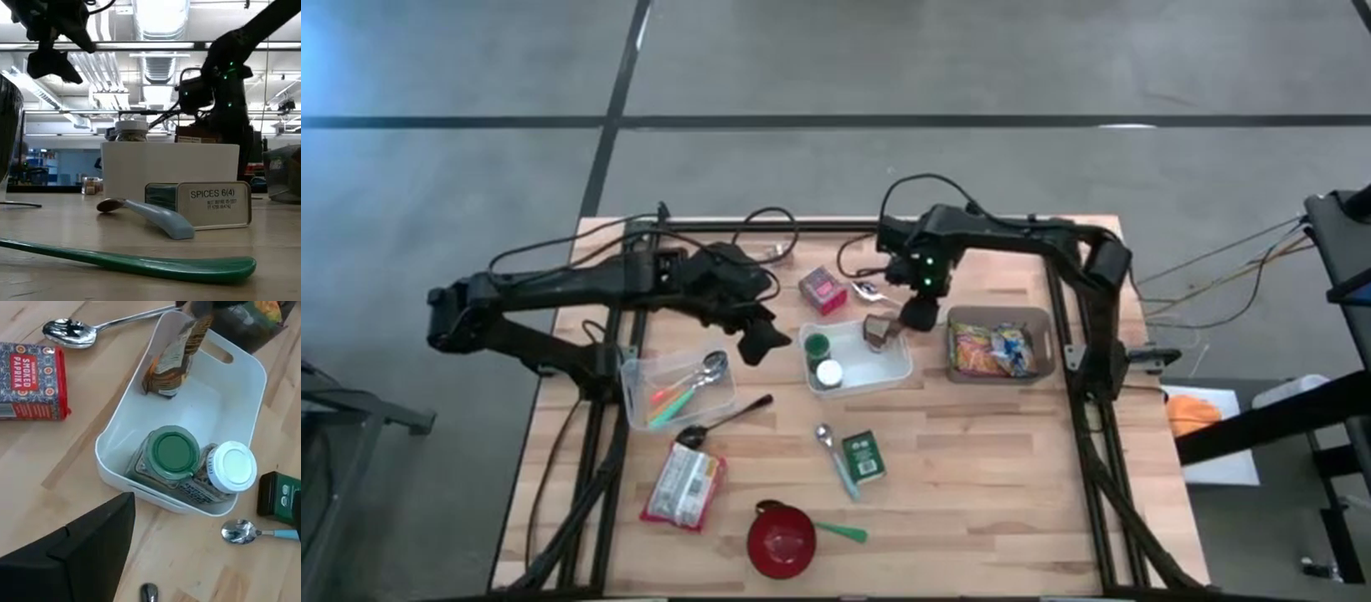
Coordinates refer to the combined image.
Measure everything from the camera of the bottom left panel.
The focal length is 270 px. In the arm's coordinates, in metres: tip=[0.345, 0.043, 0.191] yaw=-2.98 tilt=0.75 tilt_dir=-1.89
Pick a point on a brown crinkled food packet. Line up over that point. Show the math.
Brown crinkled food packet: at (170, 362)
Where the gripper would land: (124, 525)
Error right in the picture ≈ 0.028 m
Error up in the picture ≈ 0.171 m
Picture right, in the arm's axes = (cos(yaw), sin(yaw)) = (cos(-2.98), sin(-2.98)) = (-0.987, -0.161)
Picture up, in the arm's axes = (-sin(yaw), cos(yaw)) = (0.161, -0.987)
Move = error right × picture right + error up × picture up = 0.028 × (-0.987, -0.161) + 0.171 × (0.161, -0.987) = (0.000, -0.173) m
New position = tip + move = (0.345, 0.043) + (0.000, -0.173) = (0.345, -0.130) m
Distance to move = √(0.000² + (-0.173)²) = 0.173 m
Lined up before the move (within 0.02 m)? 0.173 ≥ 0.02, so no
